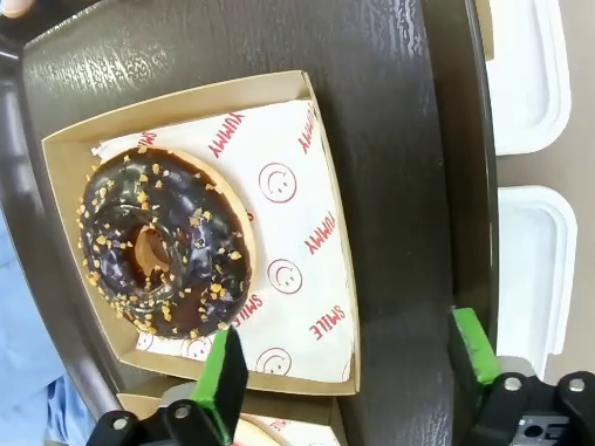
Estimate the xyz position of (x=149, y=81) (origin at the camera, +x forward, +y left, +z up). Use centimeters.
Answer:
(17.0, 6.5, 6.1)

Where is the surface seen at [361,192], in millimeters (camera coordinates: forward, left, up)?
(158, -24, 11)

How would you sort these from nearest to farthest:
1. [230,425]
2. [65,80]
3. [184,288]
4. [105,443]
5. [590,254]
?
[105,443] → [230,425] → [184,288] → [65,80] → [590,254]

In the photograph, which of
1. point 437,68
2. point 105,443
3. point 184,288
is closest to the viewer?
point 105,443

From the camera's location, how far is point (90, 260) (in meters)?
0.170

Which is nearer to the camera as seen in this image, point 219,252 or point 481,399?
point 481,399

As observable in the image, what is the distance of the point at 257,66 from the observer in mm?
152

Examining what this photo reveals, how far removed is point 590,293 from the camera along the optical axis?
0.353 meters

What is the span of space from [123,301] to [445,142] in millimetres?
143

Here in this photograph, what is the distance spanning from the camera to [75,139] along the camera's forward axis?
0.573 ft

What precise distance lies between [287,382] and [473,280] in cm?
8.7

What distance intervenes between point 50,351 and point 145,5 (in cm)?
44.0

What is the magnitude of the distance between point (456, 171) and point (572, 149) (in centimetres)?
25.5

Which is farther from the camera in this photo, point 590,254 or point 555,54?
point 590,254

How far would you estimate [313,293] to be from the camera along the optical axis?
0.158 meters

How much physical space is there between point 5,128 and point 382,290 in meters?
0.237

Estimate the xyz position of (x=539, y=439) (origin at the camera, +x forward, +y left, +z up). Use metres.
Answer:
(0.085, -0.061, -0.055)

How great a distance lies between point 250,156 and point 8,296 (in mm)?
416

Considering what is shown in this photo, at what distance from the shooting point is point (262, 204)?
152mm

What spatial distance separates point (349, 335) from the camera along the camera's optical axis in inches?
6.29

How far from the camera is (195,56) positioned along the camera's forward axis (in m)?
0.159

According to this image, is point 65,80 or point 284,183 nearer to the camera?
point 284,183

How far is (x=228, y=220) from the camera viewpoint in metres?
0.149
